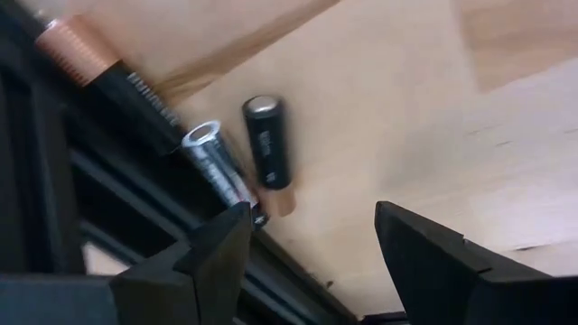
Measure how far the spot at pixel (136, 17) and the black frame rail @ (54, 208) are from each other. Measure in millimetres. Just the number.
58

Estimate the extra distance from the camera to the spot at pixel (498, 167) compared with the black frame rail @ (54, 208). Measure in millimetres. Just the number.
27

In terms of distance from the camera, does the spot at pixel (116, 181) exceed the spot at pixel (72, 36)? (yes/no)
Yes

